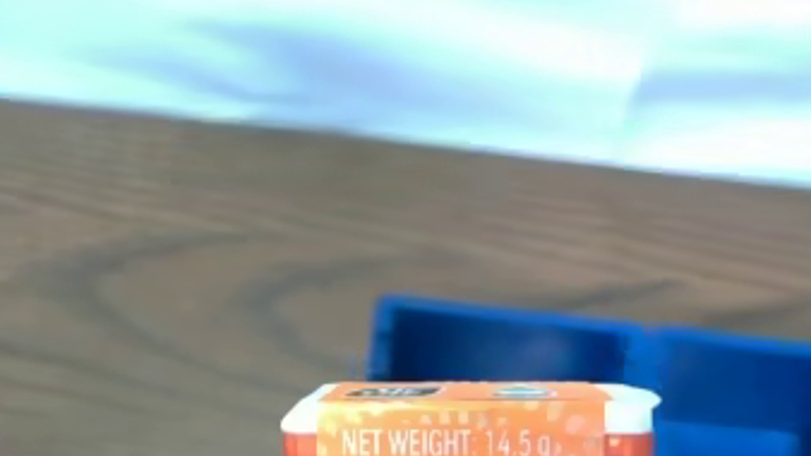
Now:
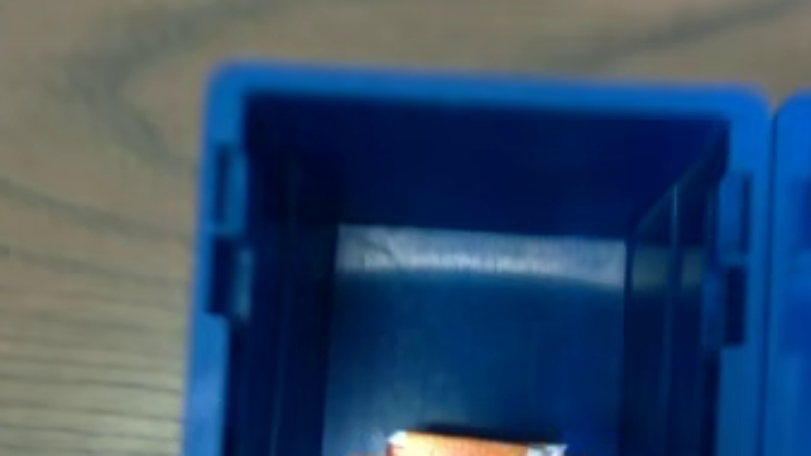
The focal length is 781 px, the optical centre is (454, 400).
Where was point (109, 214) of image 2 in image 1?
[256, 380]
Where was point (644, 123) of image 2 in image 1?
[587, 338]
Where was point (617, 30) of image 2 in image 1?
[570, 297]
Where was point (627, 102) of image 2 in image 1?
[579, 327]
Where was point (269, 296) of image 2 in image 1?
hidden
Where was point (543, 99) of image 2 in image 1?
[539, 323]
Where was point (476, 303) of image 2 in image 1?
hidden
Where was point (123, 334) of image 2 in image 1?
[258, 453]
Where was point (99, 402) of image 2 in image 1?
out of view
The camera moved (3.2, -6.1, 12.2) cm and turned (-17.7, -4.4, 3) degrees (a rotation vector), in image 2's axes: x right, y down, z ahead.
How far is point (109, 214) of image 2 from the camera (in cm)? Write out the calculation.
In image 1: (256, 380)
Lens distortion: small
With the camera's turn undone = (256, 380) rotated by (17.7, 4.4, -3) degrees = (303, 141)
Shift in x = 303 - 109 = 194 px
Pixels from centre = 303 - 454 = -151 px
Depth = (focal length × move right - pixels from centre × move ahead) / shift = (781 × 3.2 - (-151) × 12.2) / 194 = (2499.2 - (-1842.2)) / 194 = 4341.4 / 194 = 22.4 cm
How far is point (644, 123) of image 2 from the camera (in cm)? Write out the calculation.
In image 1: (587, 338)
Lens distortion: small
With the camera's turn undone = (587, 338) rotated by (17.7, 4.4, -3) degrees = (653, 68)
Shift in y = 68 - 123 = -55 px
Pixels from centre = 68 - 400 = -332 px
Depth = (focal length × move down - pixels from centre × move ahead) / shift = (781 × (-6.1) - (-332) × 12.2) / (-55) = (-4764.1 - (-4050.4)) / (-55) = -713.7 / (-55) = 13.0 cm
